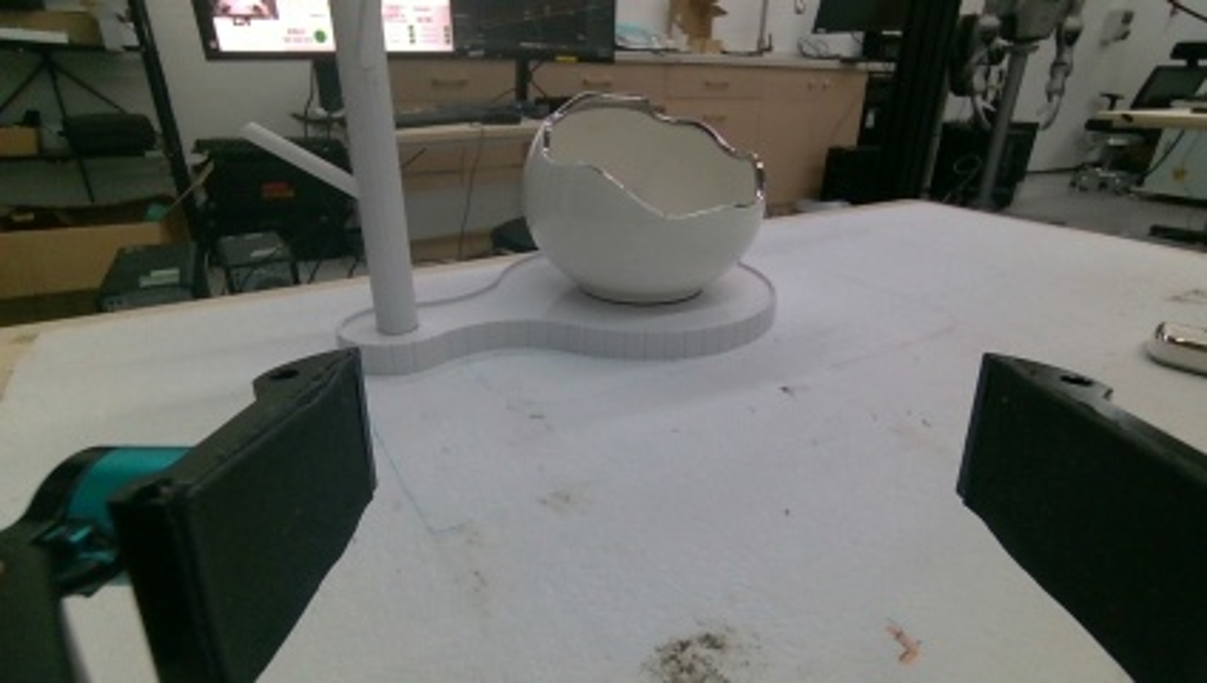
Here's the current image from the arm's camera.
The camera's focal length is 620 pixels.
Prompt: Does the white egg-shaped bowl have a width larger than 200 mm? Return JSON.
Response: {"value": false}

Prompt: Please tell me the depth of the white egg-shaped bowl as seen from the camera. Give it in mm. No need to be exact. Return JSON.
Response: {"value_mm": 302}

